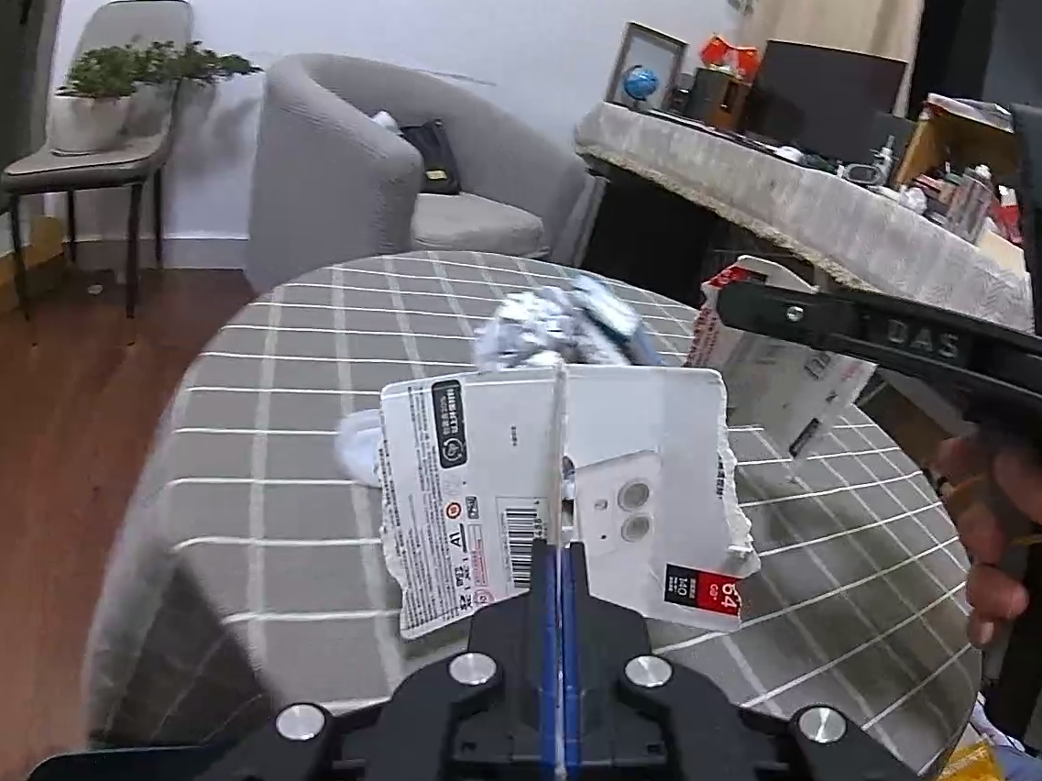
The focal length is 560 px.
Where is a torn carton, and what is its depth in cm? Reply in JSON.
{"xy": [615, 458], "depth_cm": 15.2}
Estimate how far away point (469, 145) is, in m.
1.364
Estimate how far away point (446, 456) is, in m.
0.145
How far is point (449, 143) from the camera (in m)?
1.356
